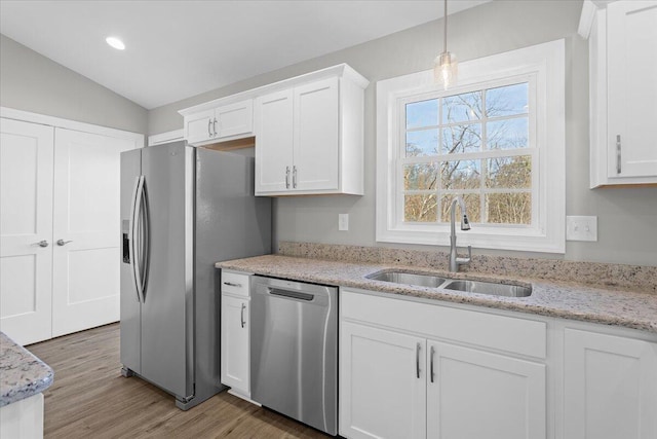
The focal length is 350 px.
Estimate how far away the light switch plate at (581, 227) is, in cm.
183.8
